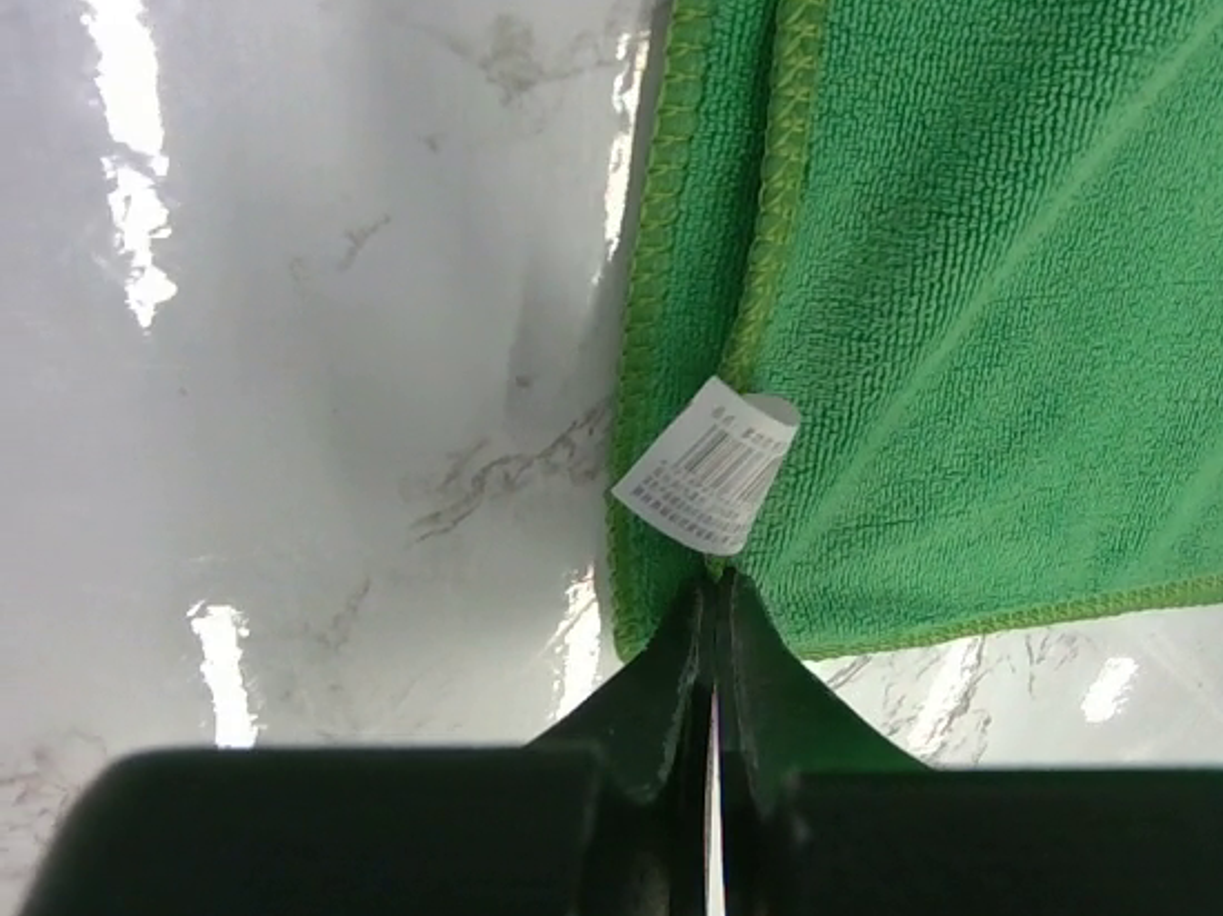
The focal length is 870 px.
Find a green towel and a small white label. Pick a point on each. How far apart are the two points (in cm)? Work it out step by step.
Green towel: at (1059, 225), depth ≈ 13.3 cm
Small white label: at (699, 485), depth ≈ 12.6 cm
Offset across the image ≈ 6.8 cm
Depth offset = 13.3 − 12.6 = 0.7 cm
Distance = √(offset across the image² + depth offset²) = √(6.8² + 0.7²) = 6.8 cm
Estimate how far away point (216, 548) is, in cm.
12.1
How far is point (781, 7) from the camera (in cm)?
10.4
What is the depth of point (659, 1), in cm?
10.3
